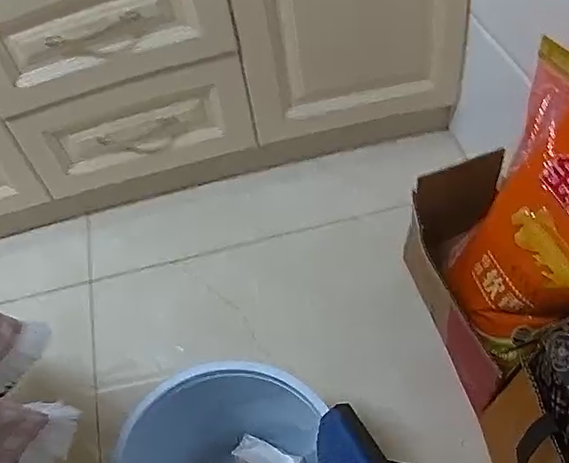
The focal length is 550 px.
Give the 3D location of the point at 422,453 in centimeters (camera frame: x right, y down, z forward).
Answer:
(21.7, 31.6, 75.1)

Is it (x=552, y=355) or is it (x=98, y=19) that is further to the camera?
(x=98, y=19)

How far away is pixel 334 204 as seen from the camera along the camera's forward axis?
3.348ft

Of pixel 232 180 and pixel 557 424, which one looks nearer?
pixel 557 424

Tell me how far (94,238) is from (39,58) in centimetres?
39.9

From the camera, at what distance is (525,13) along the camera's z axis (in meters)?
0.70

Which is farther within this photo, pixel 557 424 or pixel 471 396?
pixel 471 396

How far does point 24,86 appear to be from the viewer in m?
0.76

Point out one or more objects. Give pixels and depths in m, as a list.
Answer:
- cardboard box (453,248): 0.853 m
- glossy floor tiles (231,275): 0.949 m

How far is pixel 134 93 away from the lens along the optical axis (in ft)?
2.75

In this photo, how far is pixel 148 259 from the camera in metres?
0.98

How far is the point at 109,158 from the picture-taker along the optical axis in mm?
934

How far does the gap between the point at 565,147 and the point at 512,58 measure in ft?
0.77

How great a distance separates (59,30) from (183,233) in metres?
0.44

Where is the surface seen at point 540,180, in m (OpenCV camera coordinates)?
(0.331, -0.067, 0.647)

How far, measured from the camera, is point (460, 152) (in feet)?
3.53

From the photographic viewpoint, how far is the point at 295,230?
0.99m

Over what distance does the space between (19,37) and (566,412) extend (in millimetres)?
841
